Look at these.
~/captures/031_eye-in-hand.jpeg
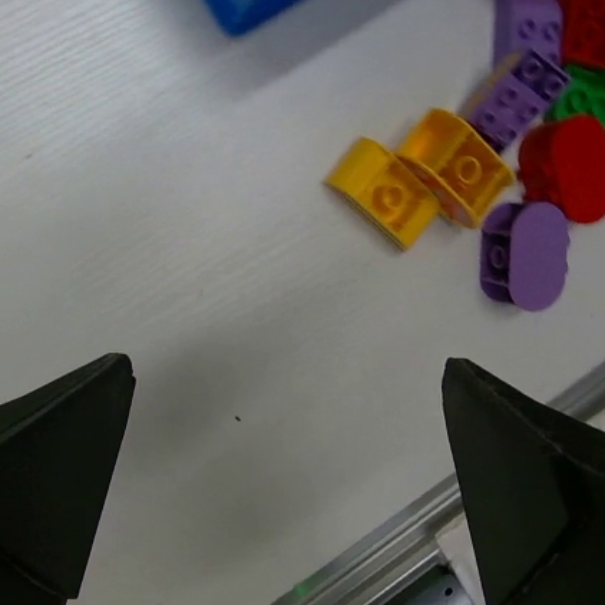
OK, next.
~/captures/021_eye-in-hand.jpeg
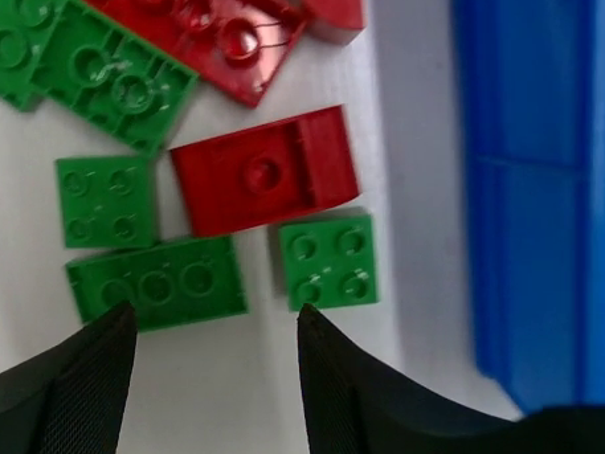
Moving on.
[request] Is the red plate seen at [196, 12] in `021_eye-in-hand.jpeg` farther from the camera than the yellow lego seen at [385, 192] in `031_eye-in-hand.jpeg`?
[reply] no
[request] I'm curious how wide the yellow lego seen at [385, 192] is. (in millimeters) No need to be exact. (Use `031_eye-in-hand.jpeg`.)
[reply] 35
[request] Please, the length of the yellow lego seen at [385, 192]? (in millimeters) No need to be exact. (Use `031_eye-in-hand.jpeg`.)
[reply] 60
